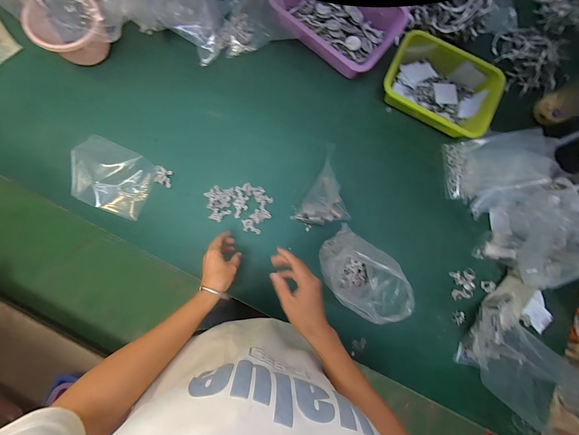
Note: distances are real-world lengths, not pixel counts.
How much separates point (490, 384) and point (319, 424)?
0.59m

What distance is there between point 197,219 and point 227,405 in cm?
47.7

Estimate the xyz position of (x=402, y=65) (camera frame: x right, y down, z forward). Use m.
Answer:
(0.288, -0.386, 0.640)

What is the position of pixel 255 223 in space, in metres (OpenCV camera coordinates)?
(-0.082, 0.014, 0.598)

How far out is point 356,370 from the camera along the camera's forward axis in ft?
1.19

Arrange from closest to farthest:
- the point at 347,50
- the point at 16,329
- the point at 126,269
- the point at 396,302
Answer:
1. the point at 396,302
2. the point at 347,50
3. the point at 16,329
4. the point at 126,269

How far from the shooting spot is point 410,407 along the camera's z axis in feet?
4.28

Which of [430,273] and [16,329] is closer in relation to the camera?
[430,273]

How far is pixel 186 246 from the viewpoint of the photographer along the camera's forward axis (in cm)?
60.9

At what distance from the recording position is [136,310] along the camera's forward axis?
1243 millimetres

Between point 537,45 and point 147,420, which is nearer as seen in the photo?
point 147,420

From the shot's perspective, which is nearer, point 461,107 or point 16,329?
point 461,107

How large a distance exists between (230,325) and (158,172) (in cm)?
38.7

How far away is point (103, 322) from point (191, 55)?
4.118ft

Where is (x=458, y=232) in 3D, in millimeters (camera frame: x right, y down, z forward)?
(419, 37, 624)

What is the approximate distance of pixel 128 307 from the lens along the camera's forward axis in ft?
4.08

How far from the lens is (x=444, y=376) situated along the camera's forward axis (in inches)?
23.38

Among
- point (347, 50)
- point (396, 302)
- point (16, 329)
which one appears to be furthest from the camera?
point (16, 329)

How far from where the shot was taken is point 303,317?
0.36m

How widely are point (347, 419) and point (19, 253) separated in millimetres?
1706

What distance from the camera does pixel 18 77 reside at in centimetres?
58.5

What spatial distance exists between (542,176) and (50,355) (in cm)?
171.7

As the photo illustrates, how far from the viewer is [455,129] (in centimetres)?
61.0
